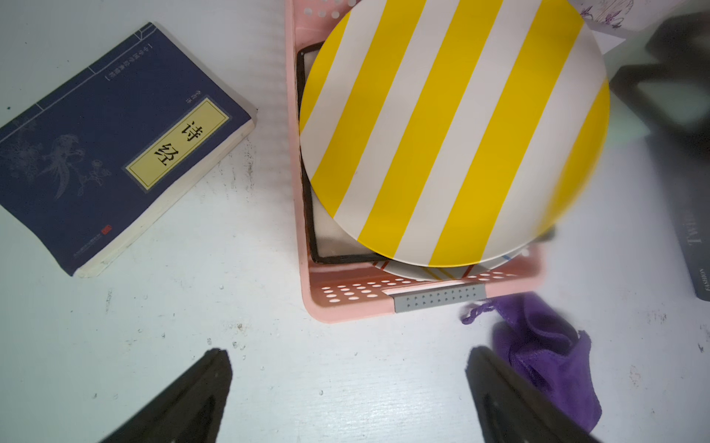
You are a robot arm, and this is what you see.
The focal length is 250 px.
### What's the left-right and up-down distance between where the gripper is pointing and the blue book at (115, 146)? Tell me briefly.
The move is 8.1 in to the left and 1.7 in up.

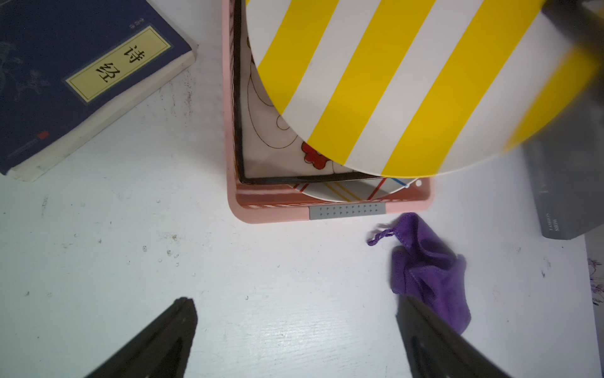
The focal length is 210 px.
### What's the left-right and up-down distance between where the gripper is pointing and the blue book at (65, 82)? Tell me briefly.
The move is 8.3 in to the left and 3.2 in up.

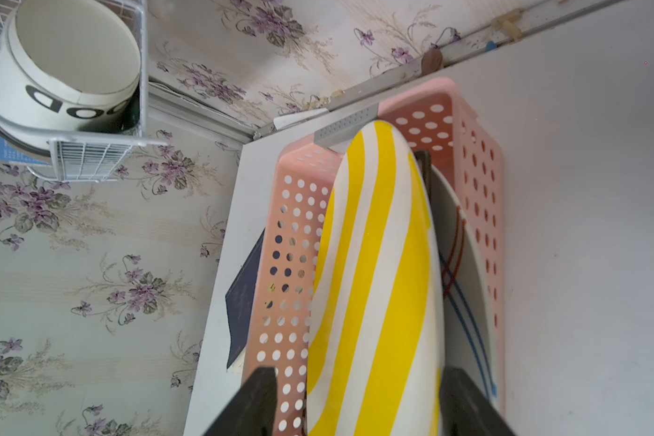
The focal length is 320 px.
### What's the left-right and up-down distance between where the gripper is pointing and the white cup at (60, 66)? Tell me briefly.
The move is 6.8 in to the left and 2.9 in up.

